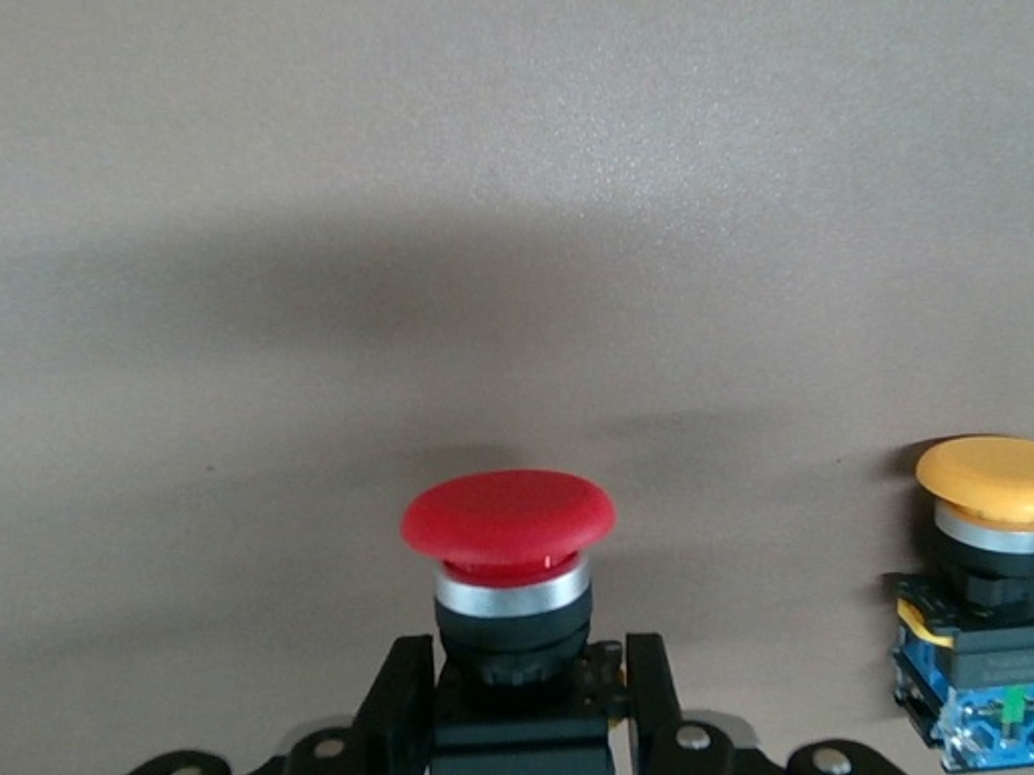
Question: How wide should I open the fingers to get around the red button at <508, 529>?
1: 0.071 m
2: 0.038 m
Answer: 2

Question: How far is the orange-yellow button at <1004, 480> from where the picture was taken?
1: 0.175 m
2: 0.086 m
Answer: 1

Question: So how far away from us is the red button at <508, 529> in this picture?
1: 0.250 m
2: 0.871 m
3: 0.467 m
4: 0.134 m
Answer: 4

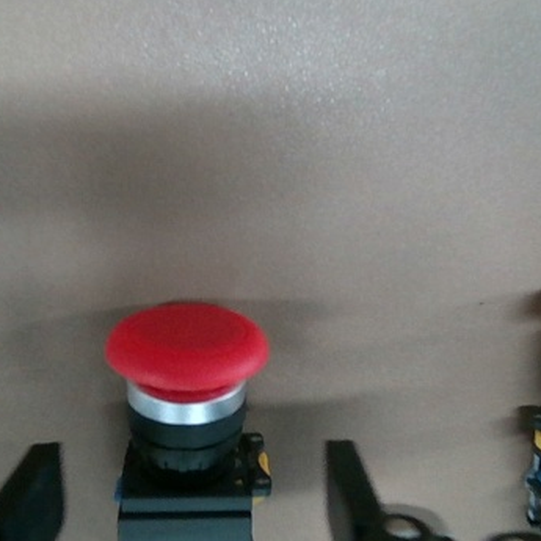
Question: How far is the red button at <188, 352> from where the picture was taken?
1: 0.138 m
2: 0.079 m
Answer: 1

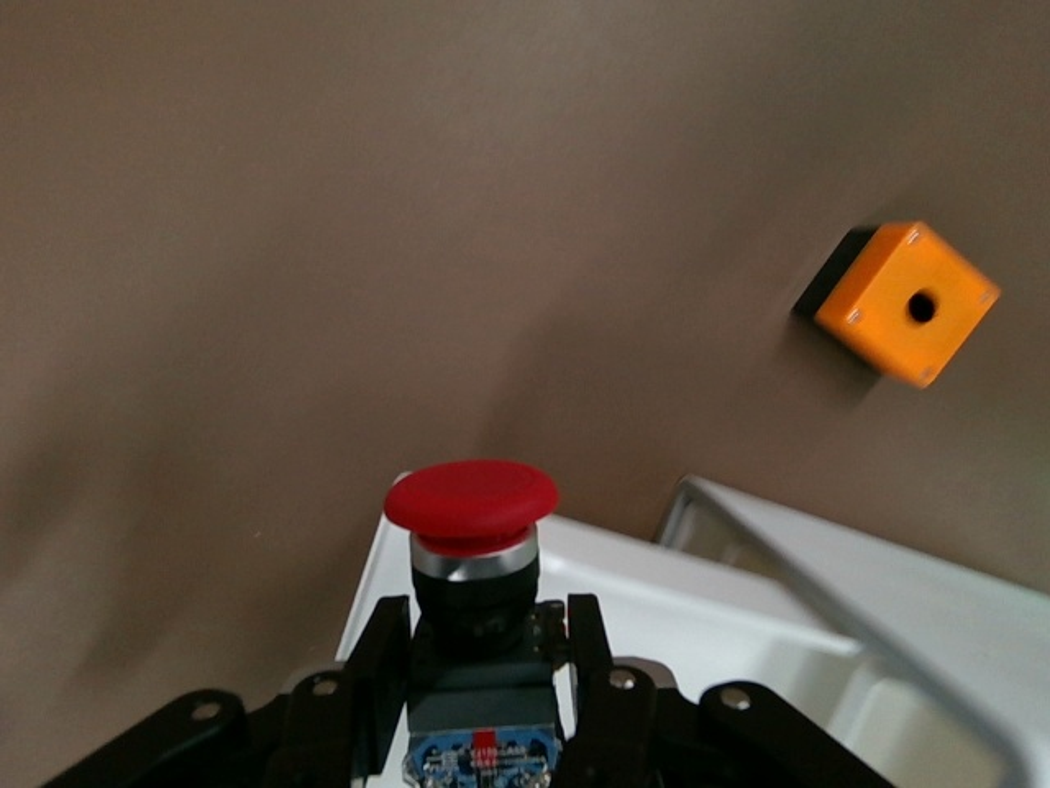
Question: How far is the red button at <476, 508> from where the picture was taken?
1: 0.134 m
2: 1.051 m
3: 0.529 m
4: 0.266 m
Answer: 1

